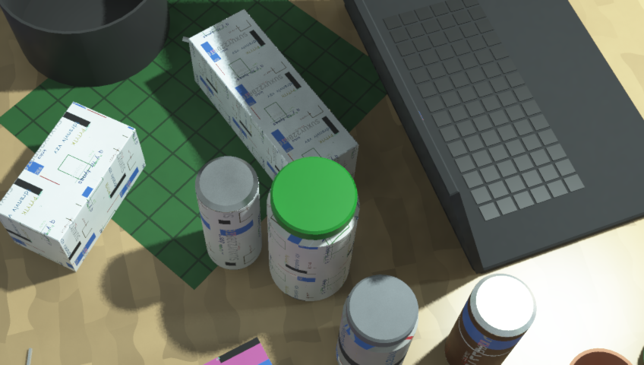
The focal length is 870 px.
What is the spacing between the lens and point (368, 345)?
69.2cm

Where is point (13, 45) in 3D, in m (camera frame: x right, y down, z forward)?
(-0.336, -0.149, 0.948)

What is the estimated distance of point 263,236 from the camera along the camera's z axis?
85.3 centimetres

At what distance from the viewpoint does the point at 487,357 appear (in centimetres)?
72.7

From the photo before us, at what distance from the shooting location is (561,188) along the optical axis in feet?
2.873

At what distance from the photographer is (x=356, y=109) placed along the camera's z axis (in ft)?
3.036

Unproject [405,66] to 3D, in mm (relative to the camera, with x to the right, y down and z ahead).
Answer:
(90, -125, 940)

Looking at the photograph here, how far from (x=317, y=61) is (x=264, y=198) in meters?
0.175

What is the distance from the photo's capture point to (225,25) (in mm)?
878

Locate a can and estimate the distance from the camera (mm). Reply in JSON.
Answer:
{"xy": [491, 322], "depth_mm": 680}

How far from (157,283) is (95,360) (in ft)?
0.294

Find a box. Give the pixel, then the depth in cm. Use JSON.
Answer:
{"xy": [72, 185], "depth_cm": 79.1}

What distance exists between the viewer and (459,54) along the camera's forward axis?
0.948 metres

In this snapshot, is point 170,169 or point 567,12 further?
point 567,12

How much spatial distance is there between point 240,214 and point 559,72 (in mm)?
415

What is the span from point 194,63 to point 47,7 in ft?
0.653

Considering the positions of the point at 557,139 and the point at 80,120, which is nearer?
the point at 80,120

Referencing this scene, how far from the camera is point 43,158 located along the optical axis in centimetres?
80.3

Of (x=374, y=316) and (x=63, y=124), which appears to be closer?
(x=374, y=316)
